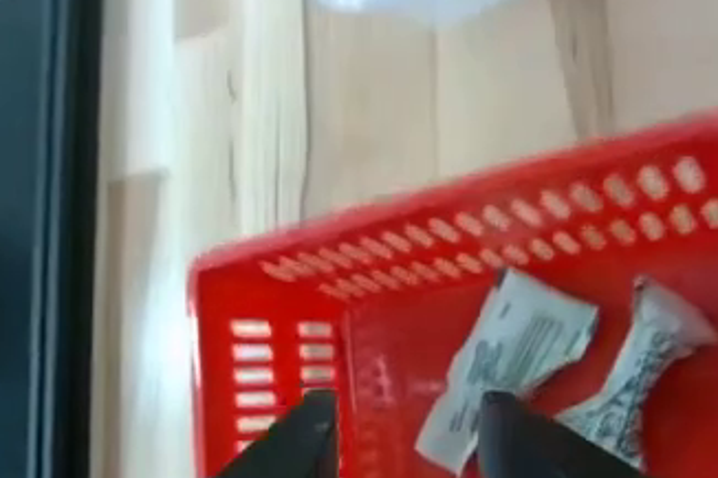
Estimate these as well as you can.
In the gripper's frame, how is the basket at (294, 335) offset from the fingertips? 0.027 m left, 0.031 m down and 0.108 m forward.
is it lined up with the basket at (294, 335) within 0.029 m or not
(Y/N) N.
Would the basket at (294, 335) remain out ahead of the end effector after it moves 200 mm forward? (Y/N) N.
